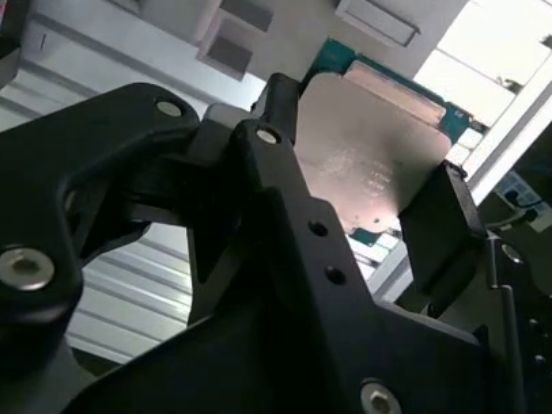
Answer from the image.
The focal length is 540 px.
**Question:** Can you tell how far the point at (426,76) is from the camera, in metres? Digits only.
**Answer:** 0.376

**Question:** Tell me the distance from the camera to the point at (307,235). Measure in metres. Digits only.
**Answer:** 0.083

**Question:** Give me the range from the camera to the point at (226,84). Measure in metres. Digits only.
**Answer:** 0.397

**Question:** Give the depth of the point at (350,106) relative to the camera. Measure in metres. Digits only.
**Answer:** 0.134

